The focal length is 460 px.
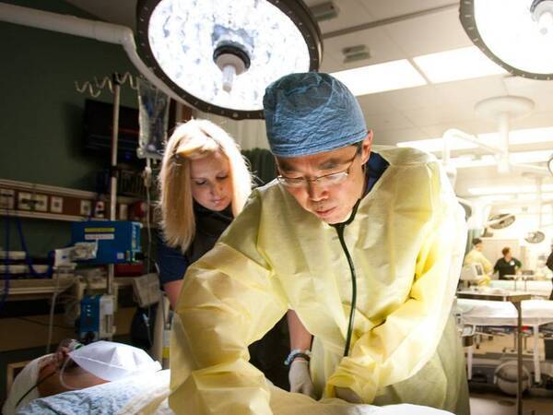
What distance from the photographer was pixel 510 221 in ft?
16.4

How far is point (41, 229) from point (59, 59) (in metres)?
1.16

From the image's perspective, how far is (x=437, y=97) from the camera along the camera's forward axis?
4266 mm

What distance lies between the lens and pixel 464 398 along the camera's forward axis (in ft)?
3.47

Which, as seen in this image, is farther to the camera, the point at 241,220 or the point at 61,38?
the point at 61,38

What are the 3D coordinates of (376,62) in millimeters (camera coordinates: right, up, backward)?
(758, 1101, -3461)

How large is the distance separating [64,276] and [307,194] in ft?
7.72

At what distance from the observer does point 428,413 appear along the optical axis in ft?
2.69

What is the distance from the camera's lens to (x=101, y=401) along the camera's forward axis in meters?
1.09

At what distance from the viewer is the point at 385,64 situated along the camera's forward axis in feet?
11.5

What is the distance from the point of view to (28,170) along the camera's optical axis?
2943 mm

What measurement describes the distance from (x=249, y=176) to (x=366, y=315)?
2.46ft

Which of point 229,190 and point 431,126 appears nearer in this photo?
point 229,190

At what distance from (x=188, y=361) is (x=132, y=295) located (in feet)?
9.17

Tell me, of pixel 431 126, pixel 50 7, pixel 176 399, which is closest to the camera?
pixel 176 399

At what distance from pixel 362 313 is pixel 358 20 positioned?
2.48m

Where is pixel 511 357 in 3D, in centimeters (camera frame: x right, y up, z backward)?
(216, -137, -419)

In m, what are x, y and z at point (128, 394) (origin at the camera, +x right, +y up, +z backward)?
(-0.36, -0.46, -1.13)

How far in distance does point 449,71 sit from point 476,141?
1087 millimetres

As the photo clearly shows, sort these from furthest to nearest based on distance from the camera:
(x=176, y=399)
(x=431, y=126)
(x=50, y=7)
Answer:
(x=431, y=126) > (x=50, y=7) > (x=176, y=399)

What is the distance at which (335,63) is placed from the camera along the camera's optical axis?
11.5 ft

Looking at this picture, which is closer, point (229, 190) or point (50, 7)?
point (229, 190)

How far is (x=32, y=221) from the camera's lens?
9.66 ft
